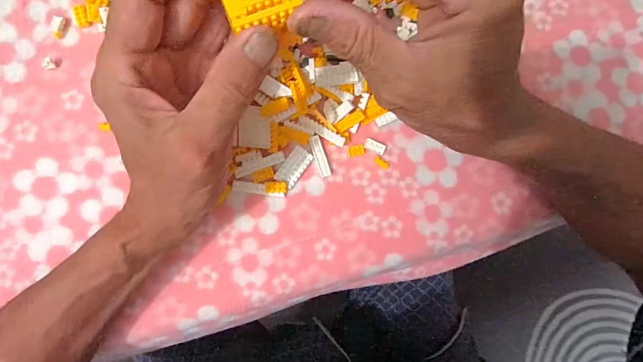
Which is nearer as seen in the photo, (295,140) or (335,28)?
(335,28)

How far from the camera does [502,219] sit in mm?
298

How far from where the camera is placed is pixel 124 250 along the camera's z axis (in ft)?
0.62

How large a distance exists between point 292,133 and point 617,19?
0.29 m

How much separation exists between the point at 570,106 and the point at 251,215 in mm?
275

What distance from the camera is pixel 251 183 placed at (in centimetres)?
26.7

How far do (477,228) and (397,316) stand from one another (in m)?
0.22

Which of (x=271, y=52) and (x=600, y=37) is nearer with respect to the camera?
(x=271, y=52)

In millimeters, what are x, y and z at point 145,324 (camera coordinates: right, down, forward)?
(-128, 104, 256)

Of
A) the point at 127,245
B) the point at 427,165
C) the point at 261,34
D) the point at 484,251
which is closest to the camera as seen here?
the point at 261,34

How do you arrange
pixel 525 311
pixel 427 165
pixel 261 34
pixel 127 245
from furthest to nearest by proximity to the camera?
pixel 525 311 > pixel 427 165 > pixel 127 245 > pixel 261 34

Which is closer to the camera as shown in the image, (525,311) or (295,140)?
(295,140)

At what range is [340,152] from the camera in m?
0.28

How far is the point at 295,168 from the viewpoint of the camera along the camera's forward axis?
0.27m

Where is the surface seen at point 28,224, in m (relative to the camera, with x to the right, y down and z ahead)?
(-0.212, 0.032, 0.245)

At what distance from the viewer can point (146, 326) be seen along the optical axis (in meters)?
0.26

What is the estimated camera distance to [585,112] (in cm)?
31.5

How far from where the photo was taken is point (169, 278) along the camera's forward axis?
0.849ft

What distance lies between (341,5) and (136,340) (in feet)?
0.86

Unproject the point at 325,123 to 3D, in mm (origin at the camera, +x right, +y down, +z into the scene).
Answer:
(2, -44, 272)

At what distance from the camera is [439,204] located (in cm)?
29.1

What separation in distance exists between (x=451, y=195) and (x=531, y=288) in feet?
1.37

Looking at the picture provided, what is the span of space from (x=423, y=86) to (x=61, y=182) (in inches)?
10.06
